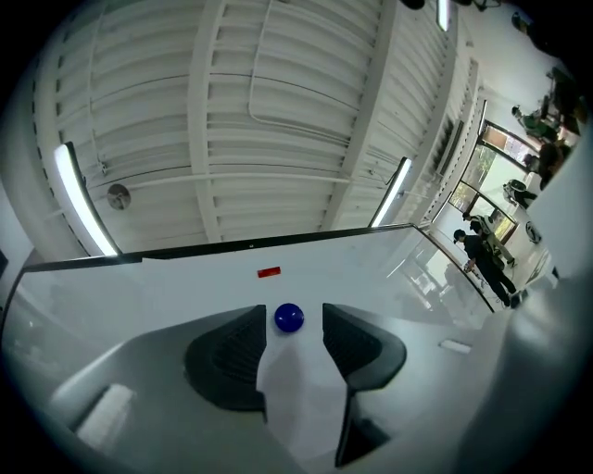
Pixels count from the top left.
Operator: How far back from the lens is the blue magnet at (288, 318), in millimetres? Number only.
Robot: 125
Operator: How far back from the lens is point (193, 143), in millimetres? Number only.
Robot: 722
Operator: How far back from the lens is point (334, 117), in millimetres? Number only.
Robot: 1100
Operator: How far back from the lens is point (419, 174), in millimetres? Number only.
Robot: 1951
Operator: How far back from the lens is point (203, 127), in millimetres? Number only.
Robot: 716
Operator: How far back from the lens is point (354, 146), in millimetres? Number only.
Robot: 1309
